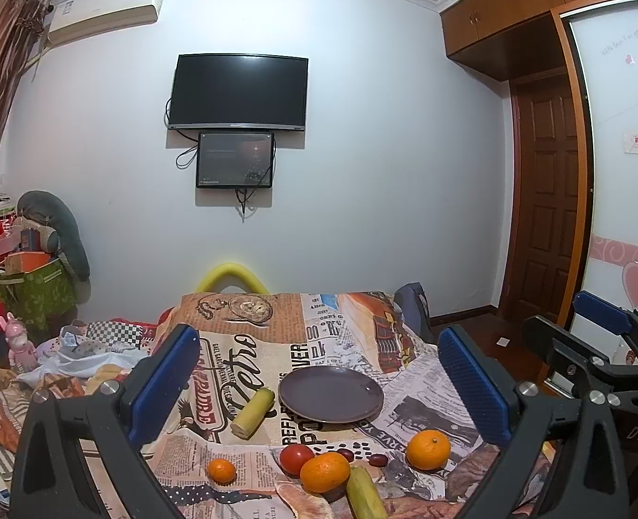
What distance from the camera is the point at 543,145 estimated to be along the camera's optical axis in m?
1.516

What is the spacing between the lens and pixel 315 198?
1.569 metres

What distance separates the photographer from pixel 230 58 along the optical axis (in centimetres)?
119.4

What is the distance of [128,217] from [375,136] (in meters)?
1.497

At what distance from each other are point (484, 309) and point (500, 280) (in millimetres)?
290

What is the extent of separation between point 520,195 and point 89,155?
296.7 centimetres

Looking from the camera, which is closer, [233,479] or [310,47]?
[233,479]

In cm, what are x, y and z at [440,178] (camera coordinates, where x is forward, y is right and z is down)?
(176.5, 82.3, -54.2)

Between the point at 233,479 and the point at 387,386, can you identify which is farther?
the point at 387,386

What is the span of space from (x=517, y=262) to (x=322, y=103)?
187.7 centimetres

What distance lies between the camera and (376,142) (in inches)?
62.65

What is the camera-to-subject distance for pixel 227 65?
120.0 cm

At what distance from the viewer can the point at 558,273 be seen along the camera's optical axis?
1.513 metres

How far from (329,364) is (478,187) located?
189.4 cm

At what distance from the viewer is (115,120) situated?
1148mm

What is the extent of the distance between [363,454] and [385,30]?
2132 mm

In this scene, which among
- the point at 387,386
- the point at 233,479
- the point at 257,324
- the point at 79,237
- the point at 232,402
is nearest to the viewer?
the point at 233,479

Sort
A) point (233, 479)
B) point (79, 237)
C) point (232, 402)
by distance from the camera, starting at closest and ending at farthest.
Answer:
point (233, 479) → point (232, 402) → point (79, 237)

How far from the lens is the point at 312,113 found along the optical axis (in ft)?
4.775

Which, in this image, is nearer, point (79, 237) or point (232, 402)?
point (232, 402)

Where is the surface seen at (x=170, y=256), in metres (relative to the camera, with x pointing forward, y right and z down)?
(1.414, -0.809, -0.007)

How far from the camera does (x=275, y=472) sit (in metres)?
0.314

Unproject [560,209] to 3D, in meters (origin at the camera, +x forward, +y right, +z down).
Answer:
(1.469, 1.710, -0.323)
